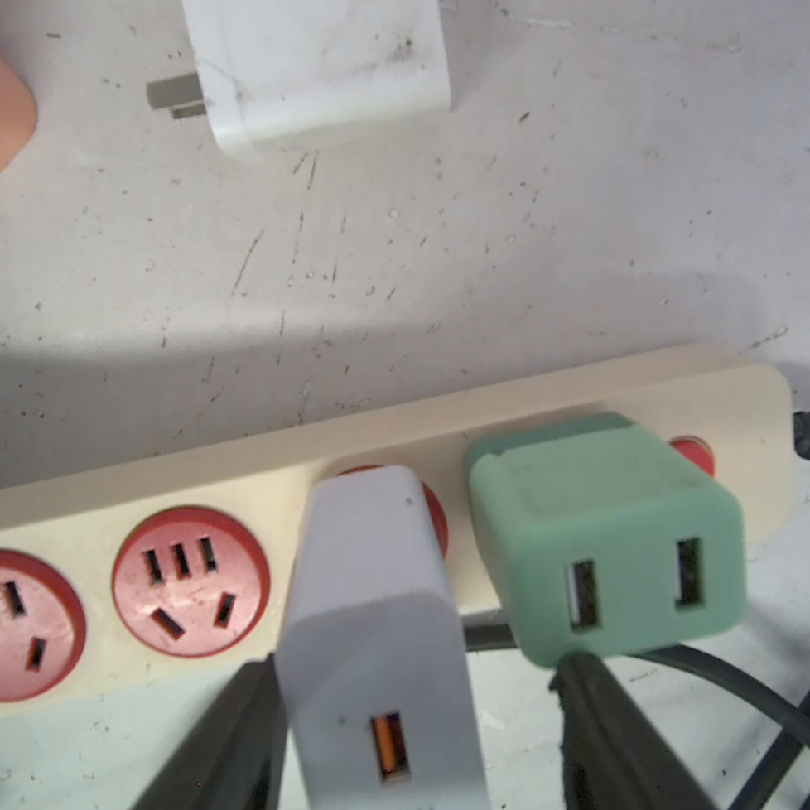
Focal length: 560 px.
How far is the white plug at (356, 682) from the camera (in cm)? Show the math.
Physical span ≈ 2.9 cm
Edges: (282, 696), (466, 662)
Span in pixels = √((466 - 282)² + (696 - 662)²) = 187 px
Depth = focal length × physical span / span in pixels = 560 × 2.9 / 187 = 8.7 cm
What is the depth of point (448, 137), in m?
0.156
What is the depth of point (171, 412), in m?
0.172
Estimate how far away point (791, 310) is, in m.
0.165
